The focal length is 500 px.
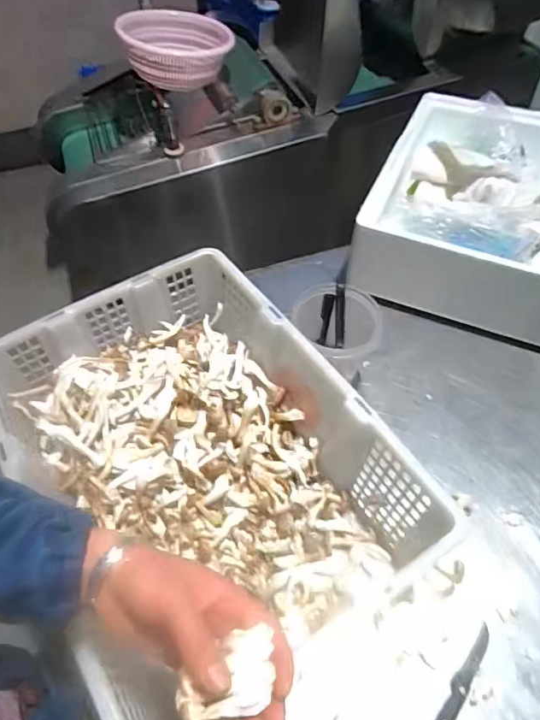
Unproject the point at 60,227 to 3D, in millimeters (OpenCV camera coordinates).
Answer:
(-520, -326, 1191)

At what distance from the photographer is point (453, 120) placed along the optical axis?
3.461ft

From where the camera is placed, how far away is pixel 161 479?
587 millimetres

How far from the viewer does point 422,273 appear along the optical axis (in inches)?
31.97

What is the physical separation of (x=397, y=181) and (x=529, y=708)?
2.539ft

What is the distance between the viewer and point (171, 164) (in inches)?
46.14

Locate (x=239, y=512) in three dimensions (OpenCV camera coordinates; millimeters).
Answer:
(-39, 187, 606)

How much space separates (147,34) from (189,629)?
148.1 cm

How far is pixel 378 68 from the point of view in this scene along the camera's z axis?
163.8cm

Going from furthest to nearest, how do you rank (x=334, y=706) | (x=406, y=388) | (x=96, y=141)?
(x=96, y=141) → (x=406, y=388) → (x=334, y=706)

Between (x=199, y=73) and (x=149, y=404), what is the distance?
929 mm

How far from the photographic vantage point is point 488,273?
2.556ft

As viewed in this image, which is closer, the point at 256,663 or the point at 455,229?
the point at 256,663

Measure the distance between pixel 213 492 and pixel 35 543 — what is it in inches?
11.51

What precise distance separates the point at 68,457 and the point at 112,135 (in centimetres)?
114.1

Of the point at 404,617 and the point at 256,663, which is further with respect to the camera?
the point at 404,617

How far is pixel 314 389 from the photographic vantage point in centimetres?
61.5

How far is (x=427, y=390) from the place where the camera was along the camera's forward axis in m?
0.768

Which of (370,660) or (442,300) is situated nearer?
(370,660)

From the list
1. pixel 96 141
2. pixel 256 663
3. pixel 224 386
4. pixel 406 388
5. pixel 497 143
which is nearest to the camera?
pixel 256 663

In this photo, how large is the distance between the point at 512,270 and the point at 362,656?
0.566m

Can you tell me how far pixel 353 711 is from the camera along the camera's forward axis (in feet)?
1.713

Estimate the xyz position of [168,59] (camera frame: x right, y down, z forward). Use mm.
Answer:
(-247, -722, 1181)
